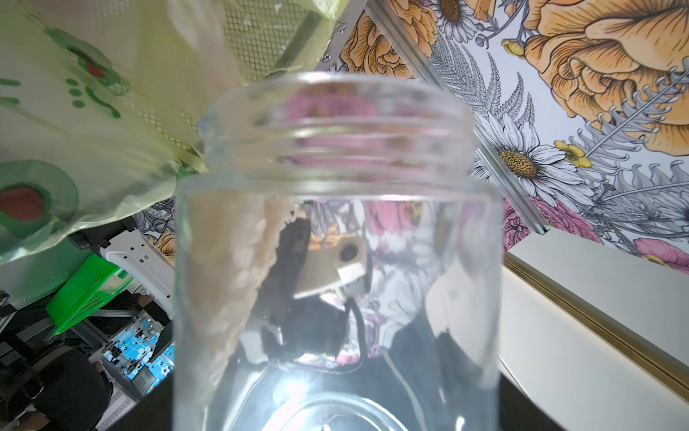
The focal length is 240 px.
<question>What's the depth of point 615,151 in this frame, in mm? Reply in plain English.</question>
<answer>The distance between the lens and point 615,151 is 398 mm.</answer>
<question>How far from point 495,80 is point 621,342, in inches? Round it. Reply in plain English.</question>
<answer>The distance separating point 621,342 and point 495,80 is roughly 75 in.</answer>
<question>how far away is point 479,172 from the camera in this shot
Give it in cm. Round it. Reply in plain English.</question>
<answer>The distance between the lens and point 479,172 is 78 cm.</answer>
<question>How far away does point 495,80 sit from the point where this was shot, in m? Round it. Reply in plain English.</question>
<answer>From the lens, point 495,80 is about 0.51 m away.</answer>
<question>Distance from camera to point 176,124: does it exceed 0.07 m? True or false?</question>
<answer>True</answer>
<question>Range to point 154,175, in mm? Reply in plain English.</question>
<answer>Seen from the camera, point 154,175 lies at a depth of 144 mm.</answer>
